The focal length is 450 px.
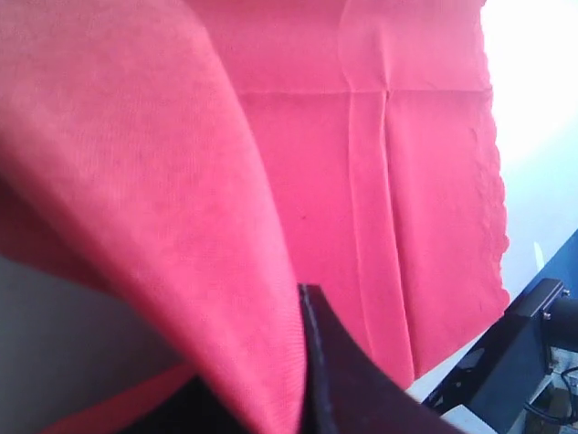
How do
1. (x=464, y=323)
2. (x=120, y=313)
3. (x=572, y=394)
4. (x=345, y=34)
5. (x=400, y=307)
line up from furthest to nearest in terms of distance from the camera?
1. (x=572, y=394)
2. (x=464, y=323)
3. (x=400, y=307)
4. (x=345, y=34)
5. (x=120, y=313)

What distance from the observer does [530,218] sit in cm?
60.4

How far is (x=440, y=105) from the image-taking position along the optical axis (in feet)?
1.485

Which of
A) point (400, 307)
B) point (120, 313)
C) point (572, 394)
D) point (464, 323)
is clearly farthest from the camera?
point (572, 394)

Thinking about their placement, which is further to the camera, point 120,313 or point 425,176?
point 425,176

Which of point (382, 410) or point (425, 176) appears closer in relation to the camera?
point (382, 410)

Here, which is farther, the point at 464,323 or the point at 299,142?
the point at 464,323

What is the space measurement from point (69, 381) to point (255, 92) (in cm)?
20.0

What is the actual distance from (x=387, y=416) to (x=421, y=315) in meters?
0.390

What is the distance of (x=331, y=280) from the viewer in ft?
1.161

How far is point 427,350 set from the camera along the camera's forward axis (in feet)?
1.443

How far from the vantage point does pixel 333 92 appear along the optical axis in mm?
353

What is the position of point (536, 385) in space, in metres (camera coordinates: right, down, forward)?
(0.324, 0.219, 0.606)

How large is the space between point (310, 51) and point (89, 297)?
227 millimetres

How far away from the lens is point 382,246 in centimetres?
39.3

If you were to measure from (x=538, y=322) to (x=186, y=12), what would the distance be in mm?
545

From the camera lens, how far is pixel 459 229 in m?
0.480

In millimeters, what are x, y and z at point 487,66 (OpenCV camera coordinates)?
(226, -172, 512)

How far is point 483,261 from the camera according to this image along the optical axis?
51.5cm

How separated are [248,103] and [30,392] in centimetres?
20.2

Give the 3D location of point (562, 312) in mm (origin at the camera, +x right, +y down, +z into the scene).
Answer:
(343, 119, 576)

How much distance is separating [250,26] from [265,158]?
8.9 centimetres

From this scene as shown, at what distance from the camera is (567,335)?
0.566 meters
